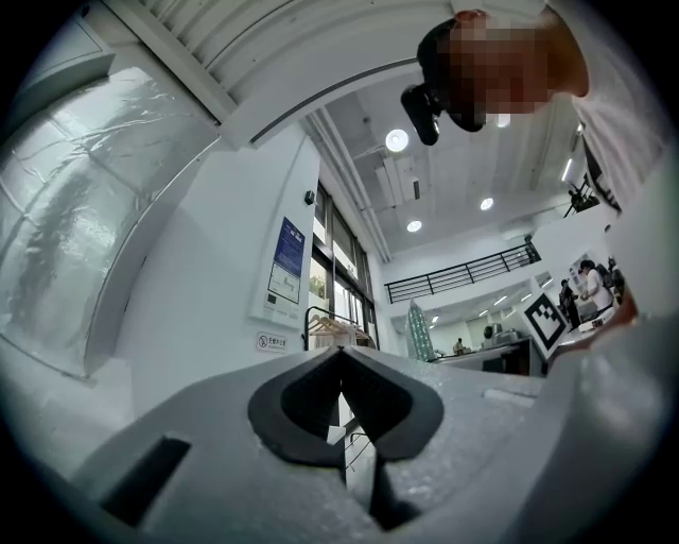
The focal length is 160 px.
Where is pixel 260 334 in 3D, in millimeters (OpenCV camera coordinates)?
(-459, 382, 839)

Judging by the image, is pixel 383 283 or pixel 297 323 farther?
pixel 383 283

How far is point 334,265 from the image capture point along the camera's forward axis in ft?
8.99

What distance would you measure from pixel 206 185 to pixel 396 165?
459.0 centimetres

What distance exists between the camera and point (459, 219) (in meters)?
5.62

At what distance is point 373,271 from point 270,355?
5.34 m

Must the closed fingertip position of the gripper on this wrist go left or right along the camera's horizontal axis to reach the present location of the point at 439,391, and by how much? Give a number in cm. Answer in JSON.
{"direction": "right", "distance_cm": 3.0}

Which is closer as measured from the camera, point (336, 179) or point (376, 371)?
point (376, 371)

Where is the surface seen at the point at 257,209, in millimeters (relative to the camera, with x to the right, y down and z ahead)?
(-595, -424, 1050)

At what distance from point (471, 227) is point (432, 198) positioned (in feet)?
9.73

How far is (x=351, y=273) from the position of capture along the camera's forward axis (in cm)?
359.9

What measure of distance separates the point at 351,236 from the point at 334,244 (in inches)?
69.23

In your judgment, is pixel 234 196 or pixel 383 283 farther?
pixel 383 283

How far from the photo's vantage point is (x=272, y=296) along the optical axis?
952 millimetres

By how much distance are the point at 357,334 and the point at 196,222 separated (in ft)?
4.85

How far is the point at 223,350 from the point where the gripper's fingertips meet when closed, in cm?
81.7

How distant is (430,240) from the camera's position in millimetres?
6487

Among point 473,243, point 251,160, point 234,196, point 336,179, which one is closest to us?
point 234,196

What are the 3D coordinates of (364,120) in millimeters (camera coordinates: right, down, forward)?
(613, -3654, 3105)

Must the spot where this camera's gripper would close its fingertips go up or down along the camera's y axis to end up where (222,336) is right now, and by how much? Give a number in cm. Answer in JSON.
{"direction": "down", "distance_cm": 26.9}

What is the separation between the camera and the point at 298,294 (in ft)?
3.97

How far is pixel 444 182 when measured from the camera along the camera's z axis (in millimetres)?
4425

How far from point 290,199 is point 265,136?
0.61 metres

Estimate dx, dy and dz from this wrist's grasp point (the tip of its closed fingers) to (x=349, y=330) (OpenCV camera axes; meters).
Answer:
(0.082, 0.512, 1.281)

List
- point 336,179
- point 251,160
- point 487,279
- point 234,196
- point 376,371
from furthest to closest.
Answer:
1. point 487,279
2. point 336,179
3. point 251,160
4. point 234,196
5. point 376,371

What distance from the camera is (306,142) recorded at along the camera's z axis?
2347mm

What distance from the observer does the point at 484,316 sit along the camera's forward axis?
5.30 meters
